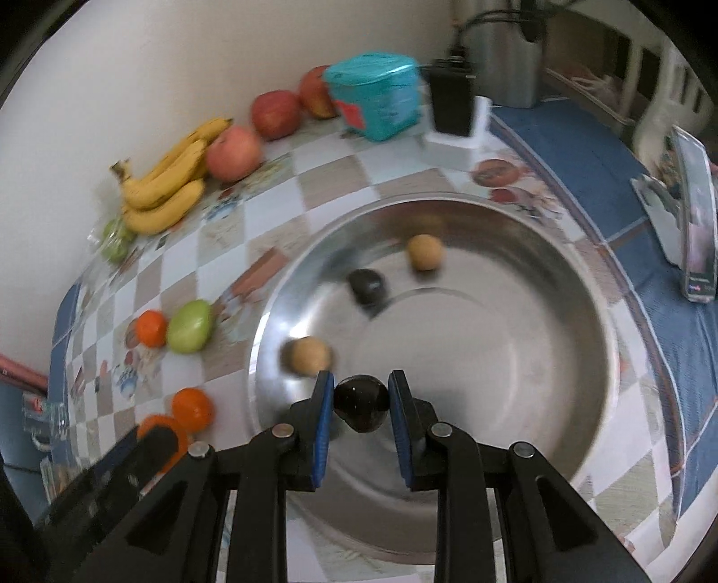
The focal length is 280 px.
Q1. Checking: how far is the surface at (556, 208) from my camera right now, in inches?
A1. Around 7.2 inches.

Q2. the surface at (424, 446) further than 1 inch from cam
A2. Yes

Q3. In this image, is the surface at (388, 157) over 15 inches away from the camera?
A3. No

Q4. Who's closer to the camera, the surface at (286, 175) or the surface at (544, 383)?
A4. The surface at (544, 383) is nearer the lens.

Q5. How far off is the surface at (576, 227) from whoever took this picture, in inches?
A5. The camera is 6.8 inches from the surface at (576, 227).

